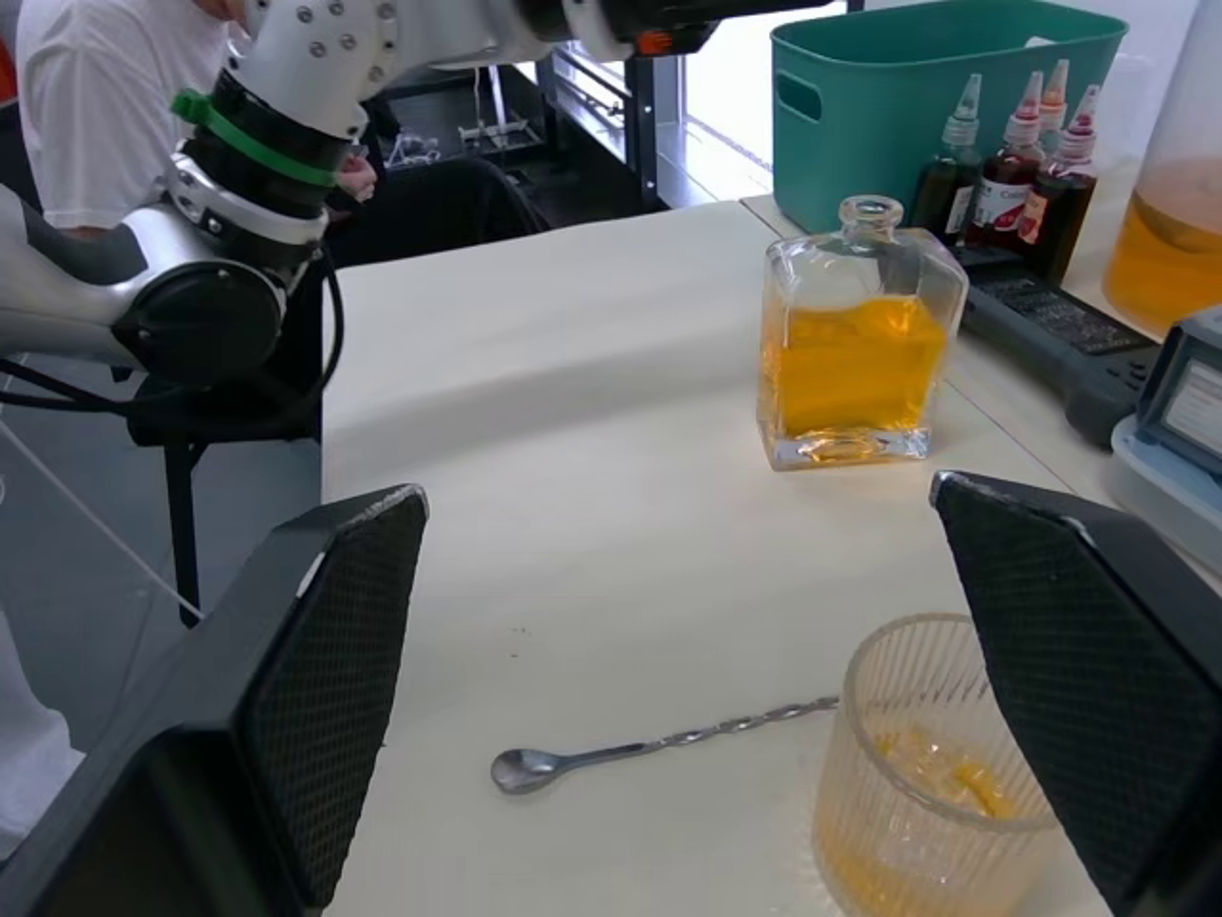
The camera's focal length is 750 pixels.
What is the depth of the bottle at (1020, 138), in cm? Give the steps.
Actual size ≈ 12.1 cm
Opposite edges: (987, 245), (1041, 74)
Size in pixels = √((1041 - 987)² + (245 - 74)²) = 179 px
Distance = focal length × actual size / size in pixels = 750 × 12.1 / 179 = 50.7 cm
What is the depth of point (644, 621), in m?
0.347
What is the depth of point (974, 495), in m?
0.093
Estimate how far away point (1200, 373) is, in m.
0.343
